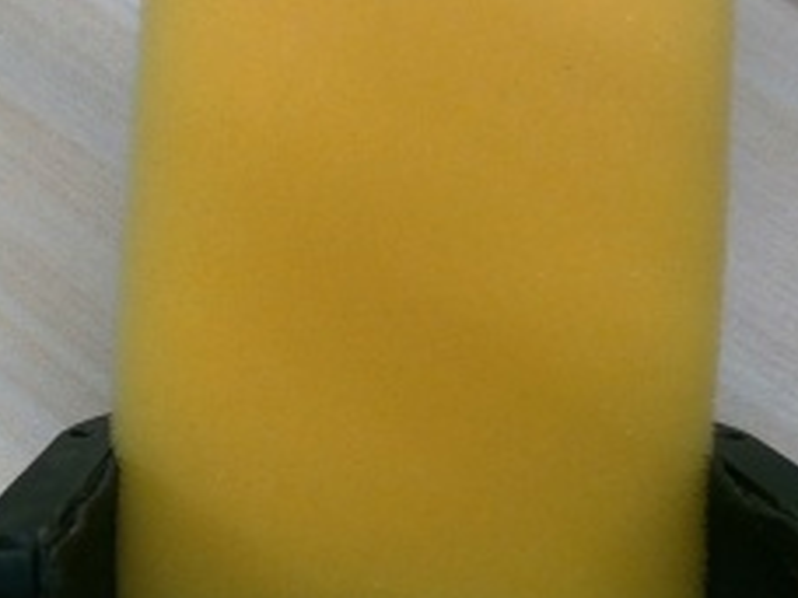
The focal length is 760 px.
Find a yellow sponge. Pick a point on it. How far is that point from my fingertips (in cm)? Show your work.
Where the fingertips would meet: at (391, 456), depth ≈ 11.2 cm
Yellow sponge: at (428, 232), depth ≈ 8.2 cm
Forward = object depth − fingertip depth = 8.2 − 11.2 = -3.0 cm
Right of the fingertips ≈ 0.2 cm
Down from the fingertips ≈ -2.6 cm
Total distance = √(forward² + right² + down²) = √((-3.0)² + 0.2² + (-2.6)²) = 4.0 cm
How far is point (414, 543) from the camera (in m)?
0.083
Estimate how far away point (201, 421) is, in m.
0.084
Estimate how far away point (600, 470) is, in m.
0.082
